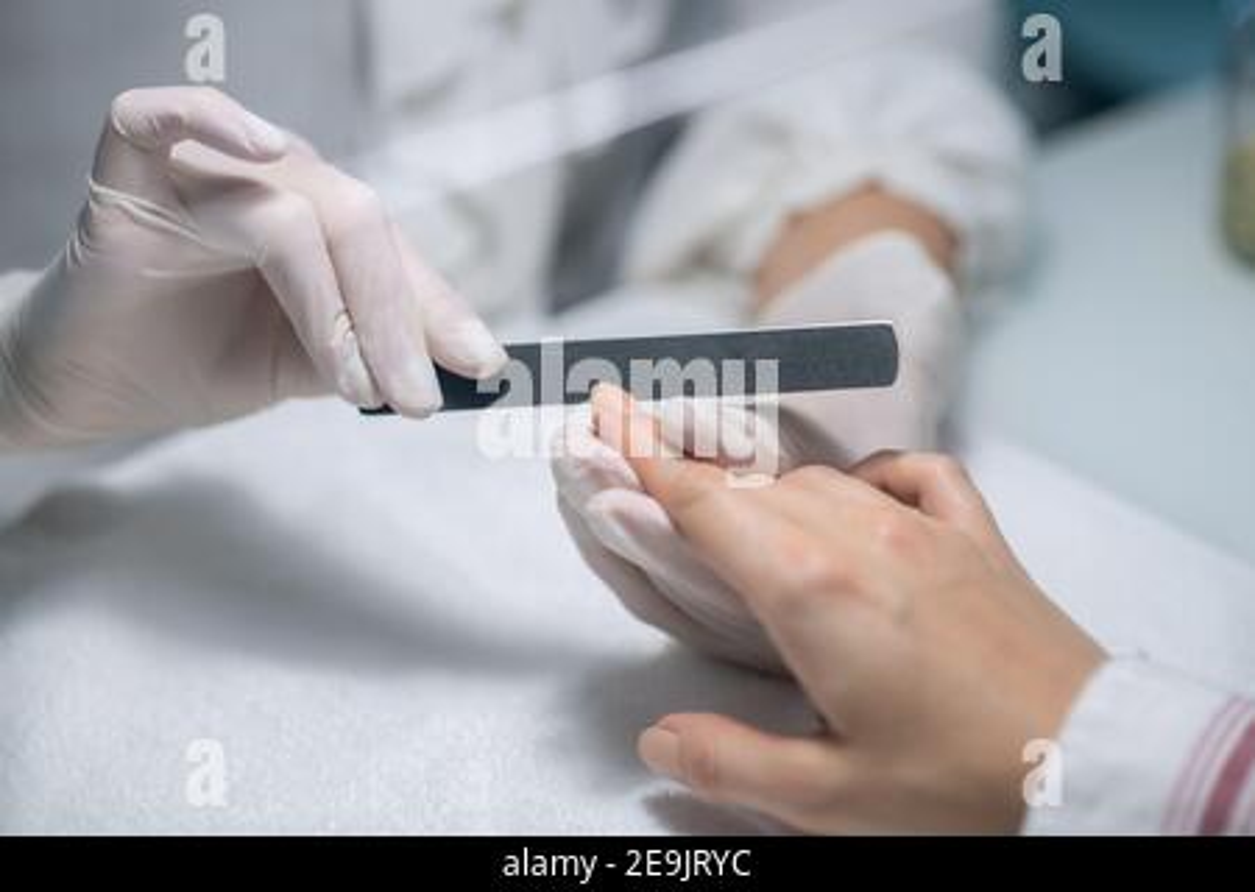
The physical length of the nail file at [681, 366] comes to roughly 160 mm.
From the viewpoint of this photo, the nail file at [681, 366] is 692 mm away.
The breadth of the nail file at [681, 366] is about 17 mm.
